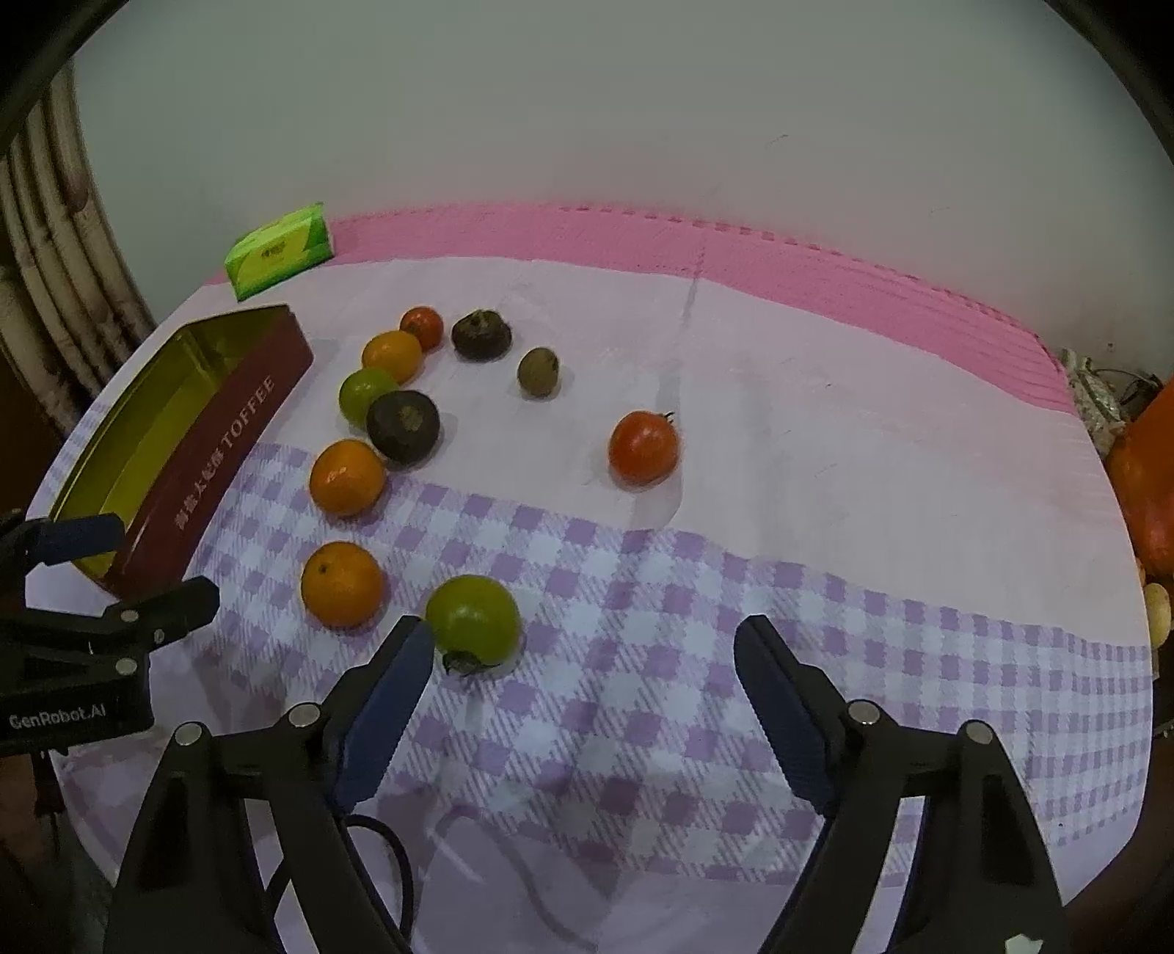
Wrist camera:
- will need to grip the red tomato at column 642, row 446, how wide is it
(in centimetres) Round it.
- 3cm
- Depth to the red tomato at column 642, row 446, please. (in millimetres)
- 200mm
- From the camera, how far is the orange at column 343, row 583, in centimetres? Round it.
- 16cm
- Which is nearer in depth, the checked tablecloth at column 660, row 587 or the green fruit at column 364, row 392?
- The checked tablecloth
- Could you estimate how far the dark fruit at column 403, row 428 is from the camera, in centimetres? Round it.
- 21cm
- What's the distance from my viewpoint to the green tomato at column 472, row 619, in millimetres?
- 147mm
